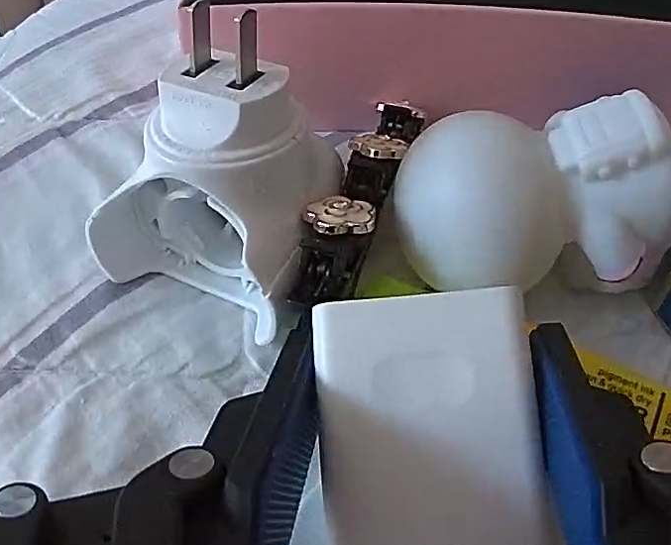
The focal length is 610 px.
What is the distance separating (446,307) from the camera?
0.345ft

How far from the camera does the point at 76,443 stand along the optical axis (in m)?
0.122

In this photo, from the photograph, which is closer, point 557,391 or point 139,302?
point 557,391

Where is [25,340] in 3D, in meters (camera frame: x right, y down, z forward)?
(-0.078, 0.019, 0.139)

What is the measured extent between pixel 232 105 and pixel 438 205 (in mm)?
48

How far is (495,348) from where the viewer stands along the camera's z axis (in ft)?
0.333

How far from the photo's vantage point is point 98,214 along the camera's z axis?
0.137 meters

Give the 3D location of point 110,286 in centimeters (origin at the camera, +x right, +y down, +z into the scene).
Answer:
(-5.8, 0.5, 15.0)

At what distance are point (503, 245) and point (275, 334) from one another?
0.053 metres

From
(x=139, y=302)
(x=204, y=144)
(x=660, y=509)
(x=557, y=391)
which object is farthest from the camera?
(x=139, y=302)

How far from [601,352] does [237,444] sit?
9.2cm

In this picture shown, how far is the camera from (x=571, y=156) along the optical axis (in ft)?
0.409

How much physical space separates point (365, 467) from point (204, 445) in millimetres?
28

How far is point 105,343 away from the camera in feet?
0.457

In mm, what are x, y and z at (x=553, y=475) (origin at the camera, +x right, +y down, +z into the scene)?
(35, 34, 92)

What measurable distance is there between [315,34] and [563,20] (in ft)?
0.244

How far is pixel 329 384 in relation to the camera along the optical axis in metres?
0.107

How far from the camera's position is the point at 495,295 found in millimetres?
104

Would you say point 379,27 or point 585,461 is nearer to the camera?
point 585,461

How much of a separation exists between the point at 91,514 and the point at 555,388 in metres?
0.075

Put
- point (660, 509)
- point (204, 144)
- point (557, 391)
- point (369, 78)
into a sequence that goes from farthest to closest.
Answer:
point (369, 78) > point (204, 144) > point (557, 391) > point (660, 509)

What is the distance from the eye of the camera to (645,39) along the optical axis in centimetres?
16.4

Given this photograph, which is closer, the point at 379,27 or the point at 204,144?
the point at 204,144
